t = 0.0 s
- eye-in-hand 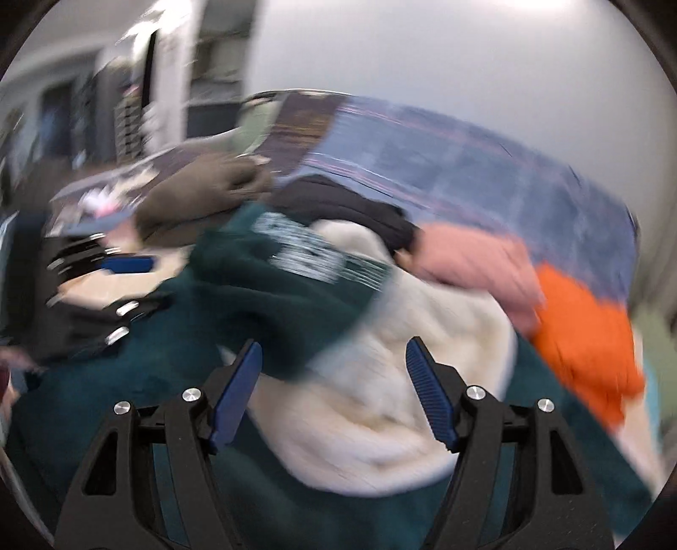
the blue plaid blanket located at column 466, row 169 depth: 33.5 in
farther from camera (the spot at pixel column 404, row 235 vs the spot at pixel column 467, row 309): The spot at pixel column 404, row 235
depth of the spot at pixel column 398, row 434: 6.2 in
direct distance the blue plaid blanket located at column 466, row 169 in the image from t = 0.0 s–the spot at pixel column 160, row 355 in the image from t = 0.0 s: 41.3 in
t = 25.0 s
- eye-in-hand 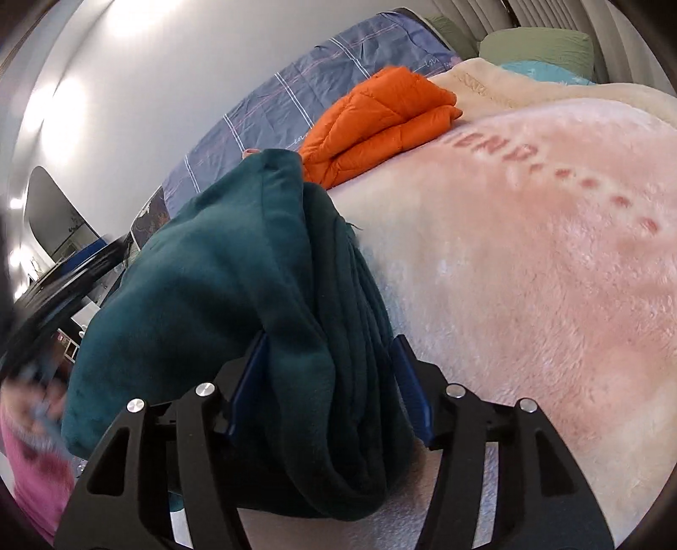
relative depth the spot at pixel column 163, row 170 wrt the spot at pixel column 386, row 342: 42.1 in
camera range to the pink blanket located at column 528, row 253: 4.4 in
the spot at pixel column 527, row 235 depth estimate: 4.5 in
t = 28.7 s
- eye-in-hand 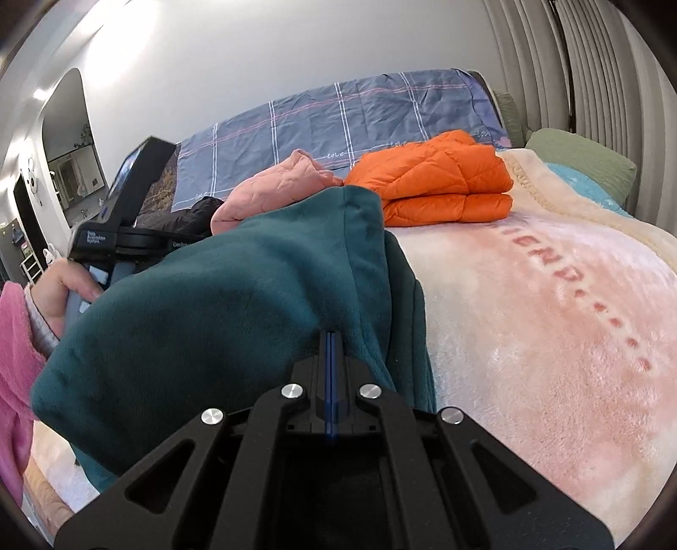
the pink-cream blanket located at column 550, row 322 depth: 5.8 in
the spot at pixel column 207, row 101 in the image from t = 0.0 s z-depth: 89.5 in
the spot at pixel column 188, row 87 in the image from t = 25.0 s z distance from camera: 37.5 in
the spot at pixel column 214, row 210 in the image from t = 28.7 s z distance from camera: 17.2 in
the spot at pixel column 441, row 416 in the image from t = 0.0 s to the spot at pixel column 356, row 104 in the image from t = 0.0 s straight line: 49.8 in
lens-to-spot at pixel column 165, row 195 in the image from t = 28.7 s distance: 44.0 in
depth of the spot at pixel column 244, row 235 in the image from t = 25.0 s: 5.7 in
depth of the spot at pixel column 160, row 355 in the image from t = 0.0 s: 7.8 in
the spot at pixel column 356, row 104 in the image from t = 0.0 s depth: 40.1 in
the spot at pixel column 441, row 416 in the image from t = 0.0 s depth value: 2.8 in
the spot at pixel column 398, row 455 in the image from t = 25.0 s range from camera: 3.9 in
